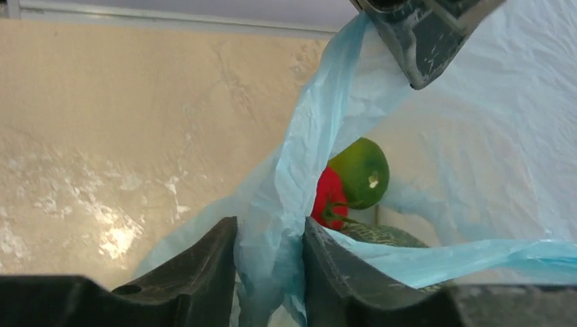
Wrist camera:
Operator: Checking: how far is the tomato located at (327,198) from my camera right now?
a) 904 mm
b) 554 mm
c) 339 mm
Robot: c
Operator: Estimate depth: the surface at (131,145).
a) 325 mm
b) 679 mm
Robot: a
Operator: Where along the depth axis is the surface at (273,69), counting from the camera?
a) 88 mm
b) 449 mm
c) 152 mm
d) 261 mm
Robot: b
Operator: Which object lies further away from the lens, the surface at (111,52) or the surface at (0,165)?
a) the surface at (111,52)
b) the surface at (0,165)
Robot: a
Operator: Check which of the surface at (81,191) and the surface at (252,309) is farther from the camera.
a) the surface at (252,309)
b) the surface at (81,191)
Robot: b
Operator: What's the camera depth reading for the surface at (17,236)?
a) 153 mm
b) 92 mm
c) 255 mm
Robot: c
Operator: The surface at (0,165) and the tomato located at (327,198): distance?
a) 272 mm
b) 145 mm
Robot: a
